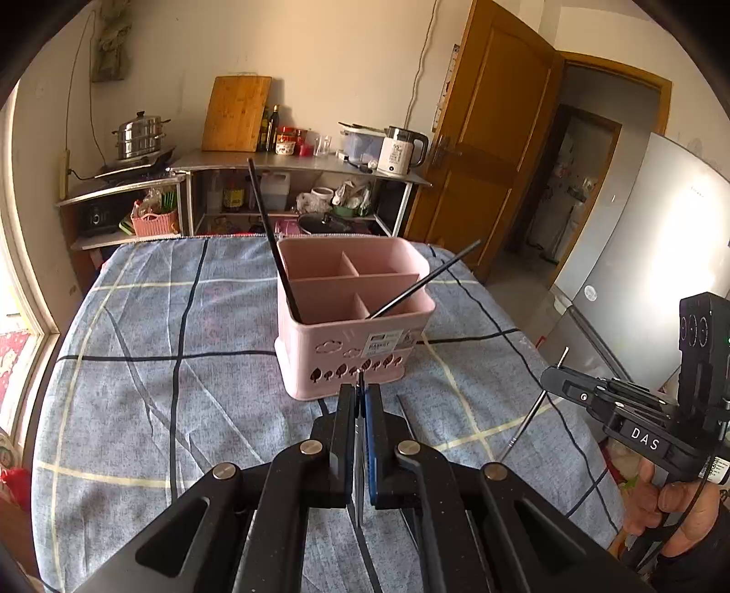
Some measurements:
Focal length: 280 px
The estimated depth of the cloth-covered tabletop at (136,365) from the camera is 255 millimeters.
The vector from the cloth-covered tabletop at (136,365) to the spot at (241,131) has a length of 1381 millimeters.
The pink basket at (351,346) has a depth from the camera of 264 millimeters.
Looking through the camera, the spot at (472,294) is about 534 millimeters away.
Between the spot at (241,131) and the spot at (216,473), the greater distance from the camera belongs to the spot at (241,131).
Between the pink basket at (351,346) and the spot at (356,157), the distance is 1335 millimeters.
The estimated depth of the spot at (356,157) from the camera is 1282 millimeters.
